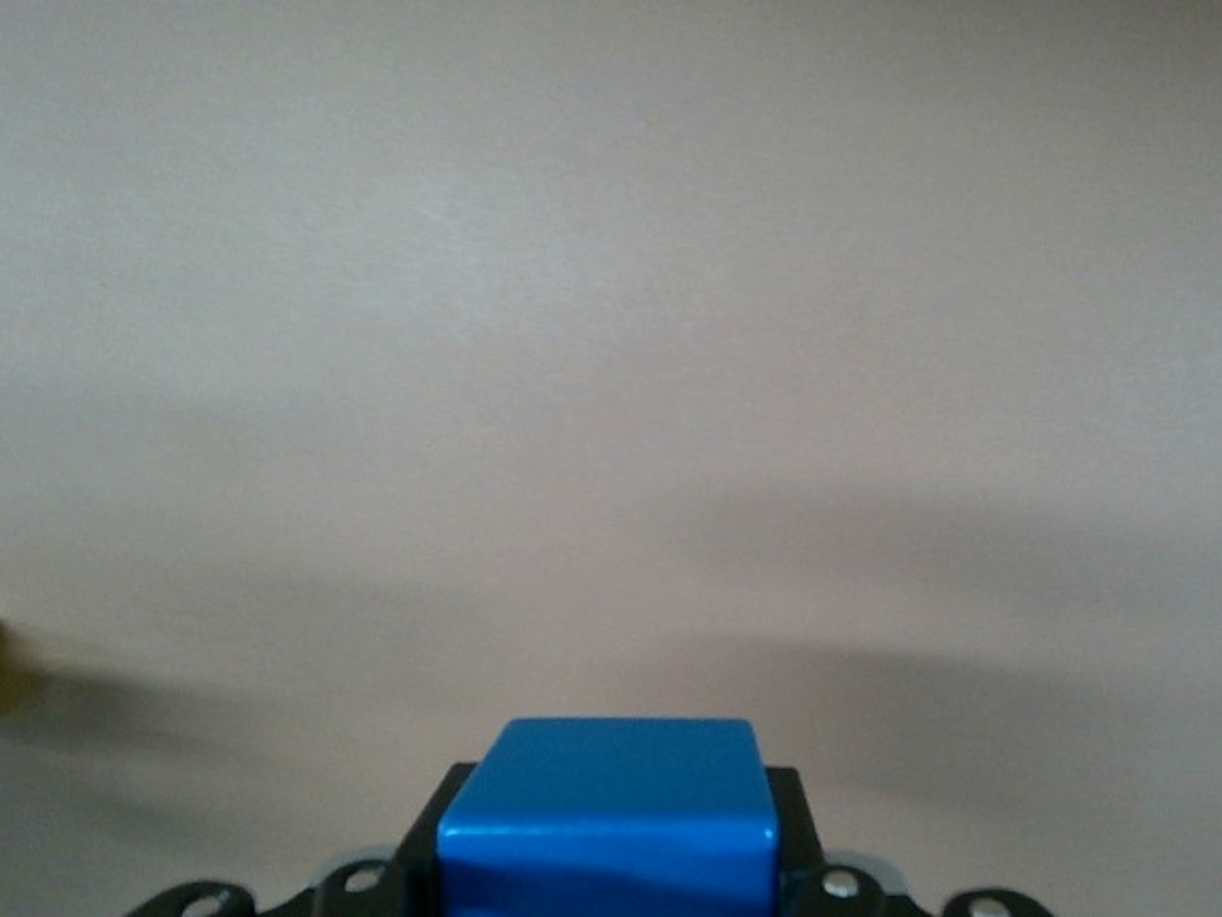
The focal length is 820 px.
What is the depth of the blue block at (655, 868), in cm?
12.4
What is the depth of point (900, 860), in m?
0.334
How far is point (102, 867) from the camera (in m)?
0.362
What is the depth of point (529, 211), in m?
0.305
